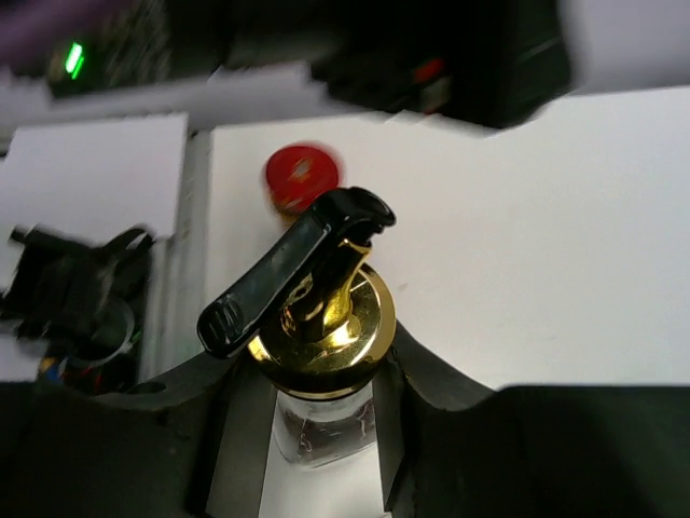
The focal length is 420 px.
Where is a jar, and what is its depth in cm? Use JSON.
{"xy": [300, 172], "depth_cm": 34.2}
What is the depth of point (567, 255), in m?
0.457
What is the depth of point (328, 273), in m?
0.088
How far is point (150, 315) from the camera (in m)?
0.434
